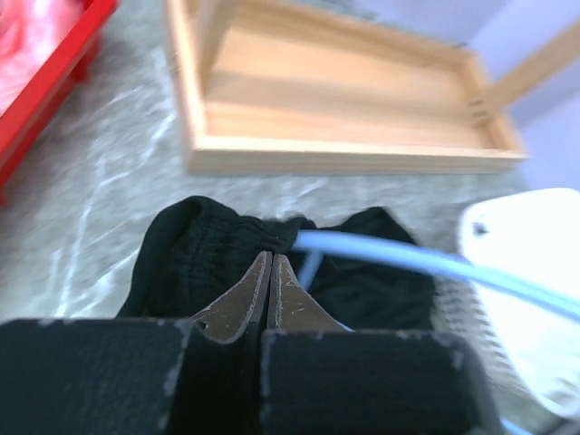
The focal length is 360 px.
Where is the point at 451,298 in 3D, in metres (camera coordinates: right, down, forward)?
(0.191, 0.092, 0.413)

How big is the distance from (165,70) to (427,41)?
453 millimetres

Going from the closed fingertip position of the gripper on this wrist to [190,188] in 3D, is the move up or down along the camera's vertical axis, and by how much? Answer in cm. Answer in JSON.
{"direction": "up", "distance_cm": 4.9}

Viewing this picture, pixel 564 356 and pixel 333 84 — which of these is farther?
pixel 333 84

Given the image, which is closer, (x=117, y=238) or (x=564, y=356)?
(x=117, y=238)

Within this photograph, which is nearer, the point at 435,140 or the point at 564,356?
the point at 564,356

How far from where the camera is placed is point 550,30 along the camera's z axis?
655 mm

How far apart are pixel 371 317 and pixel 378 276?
0.042 m

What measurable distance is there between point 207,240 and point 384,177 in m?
0.332

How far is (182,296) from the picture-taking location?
0.232 m

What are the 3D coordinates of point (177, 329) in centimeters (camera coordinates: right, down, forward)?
(-1.1, 1.1, 3.6)

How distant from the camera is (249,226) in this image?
0.730 ft

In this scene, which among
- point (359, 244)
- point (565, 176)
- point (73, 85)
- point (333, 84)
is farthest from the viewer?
point (565, 176)

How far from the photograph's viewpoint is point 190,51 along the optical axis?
1.182 ft

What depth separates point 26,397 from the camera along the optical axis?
0.030 metres

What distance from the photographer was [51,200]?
304 mm

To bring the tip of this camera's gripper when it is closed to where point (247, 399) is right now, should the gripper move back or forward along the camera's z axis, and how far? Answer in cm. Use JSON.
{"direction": "back", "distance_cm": 8.7}

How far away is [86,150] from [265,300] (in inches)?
12.34

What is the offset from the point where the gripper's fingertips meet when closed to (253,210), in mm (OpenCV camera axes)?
(-33, -28, 238)

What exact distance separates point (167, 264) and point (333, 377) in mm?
225

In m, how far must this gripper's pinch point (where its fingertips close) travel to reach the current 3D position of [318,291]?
0.211

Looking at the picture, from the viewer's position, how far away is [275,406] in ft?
0.096

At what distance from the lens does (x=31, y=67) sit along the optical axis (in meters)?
0.295

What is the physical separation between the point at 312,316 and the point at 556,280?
0.533 metres

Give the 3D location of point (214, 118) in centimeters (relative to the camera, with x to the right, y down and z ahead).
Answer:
(-8.5, -11.6, 40.5)

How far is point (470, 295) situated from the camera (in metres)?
0.380

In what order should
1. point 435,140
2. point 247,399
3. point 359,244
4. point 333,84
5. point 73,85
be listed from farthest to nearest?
point 435,140
point 333,84
point 73,85
point 359,244
point 247,399
